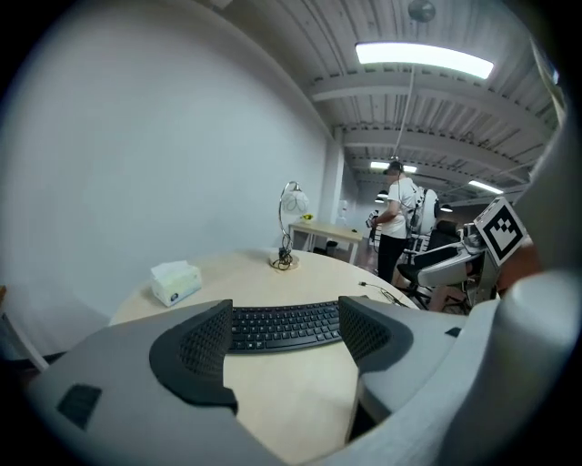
How far back from the lens is the point at (266, 271)?
(a) 0.4 m
(b) 0.6 m
b
ok so the point at (388, 279) and the point at (247, 332), which one is further away from the camera in this shot
(a) the point at (247, 332)
(b) the point at (388, 279)
b
Camera-wise, the point at (364, 160) or the point at (229, 201), which is closer?
(a) the point at (364, 160)
(b) the point at (229, 201)
b
Does the point at (280, 124) lie beyond 0.7 m of the camera?
(a) Yes
(b) No
a
